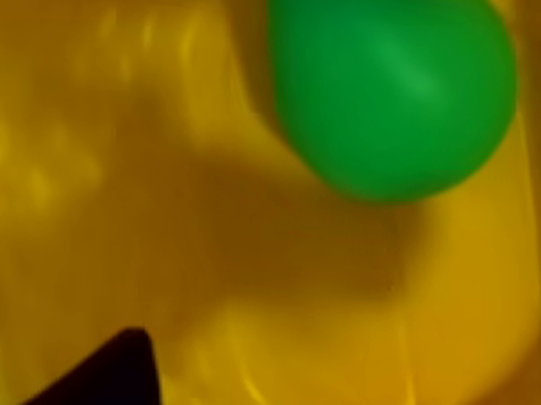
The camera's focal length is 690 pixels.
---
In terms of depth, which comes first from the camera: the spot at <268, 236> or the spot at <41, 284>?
spot at <41, 284>
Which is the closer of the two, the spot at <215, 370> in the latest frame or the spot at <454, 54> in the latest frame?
spot at <454, 54> in the latest frame
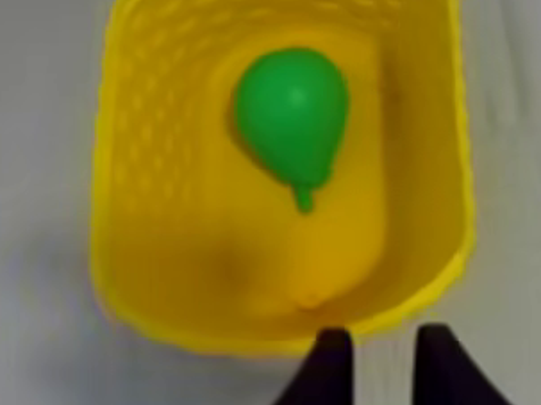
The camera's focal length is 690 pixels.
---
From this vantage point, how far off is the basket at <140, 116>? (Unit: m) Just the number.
0.395
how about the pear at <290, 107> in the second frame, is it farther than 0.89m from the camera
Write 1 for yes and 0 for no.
0
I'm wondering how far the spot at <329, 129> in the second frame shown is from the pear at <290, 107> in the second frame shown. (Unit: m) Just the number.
0.028
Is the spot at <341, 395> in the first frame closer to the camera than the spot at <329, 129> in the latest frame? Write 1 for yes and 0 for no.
1
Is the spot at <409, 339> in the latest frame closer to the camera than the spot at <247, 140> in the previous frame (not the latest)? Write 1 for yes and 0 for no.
0
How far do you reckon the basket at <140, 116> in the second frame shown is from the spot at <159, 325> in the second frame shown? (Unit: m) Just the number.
0.128
